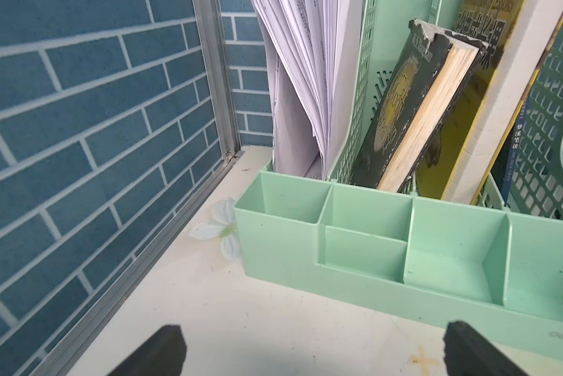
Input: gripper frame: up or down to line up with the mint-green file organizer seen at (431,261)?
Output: Down.
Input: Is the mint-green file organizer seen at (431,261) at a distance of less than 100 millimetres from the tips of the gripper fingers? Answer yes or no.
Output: No.
